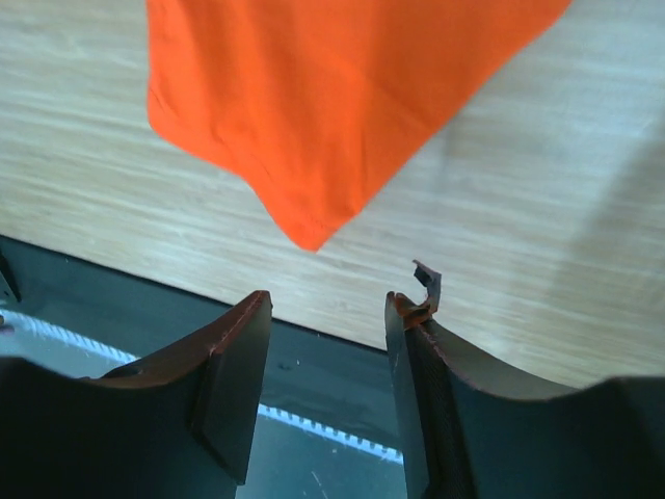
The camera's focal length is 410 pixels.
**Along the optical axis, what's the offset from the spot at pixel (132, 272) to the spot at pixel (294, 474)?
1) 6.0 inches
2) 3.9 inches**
2

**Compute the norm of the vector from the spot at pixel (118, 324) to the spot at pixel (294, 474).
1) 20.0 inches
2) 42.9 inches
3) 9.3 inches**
3

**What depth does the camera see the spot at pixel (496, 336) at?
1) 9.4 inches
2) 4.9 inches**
1

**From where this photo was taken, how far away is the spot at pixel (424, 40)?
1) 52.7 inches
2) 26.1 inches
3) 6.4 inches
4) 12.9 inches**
3

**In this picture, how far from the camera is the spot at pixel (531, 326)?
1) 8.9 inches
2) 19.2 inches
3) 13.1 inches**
1

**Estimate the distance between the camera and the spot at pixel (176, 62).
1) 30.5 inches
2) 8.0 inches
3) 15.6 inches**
2

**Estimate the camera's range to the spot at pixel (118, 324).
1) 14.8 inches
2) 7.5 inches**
1

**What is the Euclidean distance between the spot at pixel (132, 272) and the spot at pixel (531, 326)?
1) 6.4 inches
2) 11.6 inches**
2

